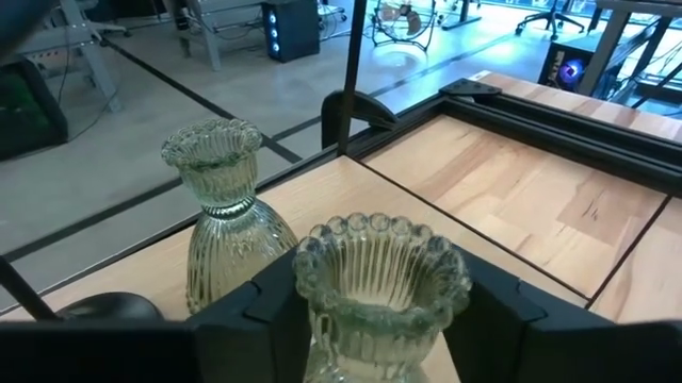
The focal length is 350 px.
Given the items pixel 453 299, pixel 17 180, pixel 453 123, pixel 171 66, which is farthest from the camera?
pixel 171 66

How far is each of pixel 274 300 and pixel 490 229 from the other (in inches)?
10.37

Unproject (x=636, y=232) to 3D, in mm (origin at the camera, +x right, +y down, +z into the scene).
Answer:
(245, 32, 285)

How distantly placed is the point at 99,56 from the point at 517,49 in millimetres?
3492

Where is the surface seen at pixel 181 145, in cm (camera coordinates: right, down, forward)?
(-6.8, -2.1, 14.5)

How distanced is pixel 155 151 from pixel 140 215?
60.5 centimetres

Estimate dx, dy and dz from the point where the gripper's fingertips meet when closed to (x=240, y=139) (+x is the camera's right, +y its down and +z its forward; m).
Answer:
(-0.055, -0.043, 0.041)

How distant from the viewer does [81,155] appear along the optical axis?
2.08 m

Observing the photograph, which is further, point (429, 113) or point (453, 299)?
point (429, 113)

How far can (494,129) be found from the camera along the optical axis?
42.2 centimetres

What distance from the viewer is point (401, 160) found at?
374 millimetres

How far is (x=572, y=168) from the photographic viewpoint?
1.186ft

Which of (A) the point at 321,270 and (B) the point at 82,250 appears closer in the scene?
(A) the point at 321,270

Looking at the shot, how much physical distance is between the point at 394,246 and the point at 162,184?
6.536 feet

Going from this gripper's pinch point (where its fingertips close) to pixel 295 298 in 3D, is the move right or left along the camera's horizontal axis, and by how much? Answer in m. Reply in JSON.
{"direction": "left", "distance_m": 0.020}

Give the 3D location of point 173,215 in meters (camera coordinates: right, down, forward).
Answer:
(-0.811, 0.100, 1.640)

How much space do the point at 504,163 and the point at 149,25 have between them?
16.976 ft

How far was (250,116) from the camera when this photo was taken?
2381 millimetres

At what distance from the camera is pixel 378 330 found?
6.8cm

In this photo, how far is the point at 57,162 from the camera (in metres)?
2.03

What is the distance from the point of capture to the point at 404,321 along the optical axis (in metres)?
0.07

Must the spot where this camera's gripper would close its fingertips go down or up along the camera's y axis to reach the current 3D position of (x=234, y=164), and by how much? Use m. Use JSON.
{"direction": "up", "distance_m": 0.031}

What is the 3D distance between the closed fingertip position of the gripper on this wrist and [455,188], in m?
0.25

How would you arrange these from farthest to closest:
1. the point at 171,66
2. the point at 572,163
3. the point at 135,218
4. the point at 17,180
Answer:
the point at 171,66, the point at 17,180, the point at 135,218, the point at 572,163

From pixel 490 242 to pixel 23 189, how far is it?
2386 mm

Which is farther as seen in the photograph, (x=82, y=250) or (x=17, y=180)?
(x=17, y=180)

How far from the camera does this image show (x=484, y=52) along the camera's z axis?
10.391 feet
